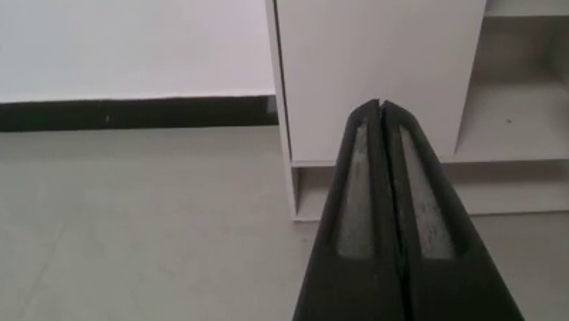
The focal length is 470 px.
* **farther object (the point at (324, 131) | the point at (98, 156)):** point at (98, 156)
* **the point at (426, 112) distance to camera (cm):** 48.5
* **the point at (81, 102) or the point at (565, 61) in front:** point at (565, 61)
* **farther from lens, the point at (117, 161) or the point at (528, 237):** point at (117, 161)
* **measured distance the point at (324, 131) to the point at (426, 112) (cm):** 11.3
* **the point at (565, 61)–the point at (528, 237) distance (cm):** 24.5
